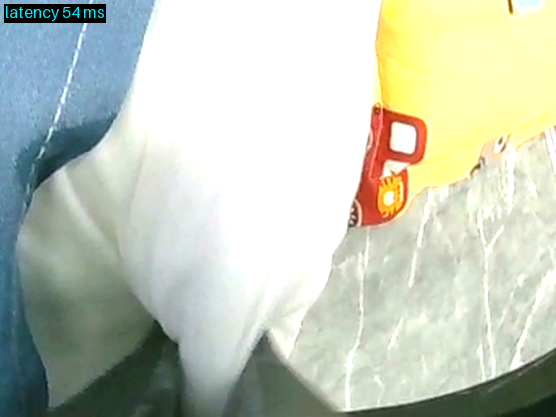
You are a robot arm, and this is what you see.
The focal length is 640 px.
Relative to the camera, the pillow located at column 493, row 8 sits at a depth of 38 cm.
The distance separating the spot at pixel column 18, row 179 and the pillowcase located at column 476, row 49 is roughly 32 cm.
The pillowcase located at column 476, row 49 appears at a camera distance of 38 cm.
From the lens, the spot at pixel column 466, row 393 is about 17 cm away.
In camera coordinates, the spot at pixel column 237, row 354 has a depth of 11 cm.
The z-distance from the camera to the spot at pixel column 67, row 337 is 13 cm.
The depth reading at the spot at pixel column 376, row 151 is 41 cm.
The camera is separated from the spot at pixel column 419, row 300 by 46 cm.
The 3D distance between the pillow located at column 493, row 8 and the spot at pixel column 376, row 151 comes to 10 cm.
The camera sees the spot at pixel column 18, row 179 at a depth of 12 cm.
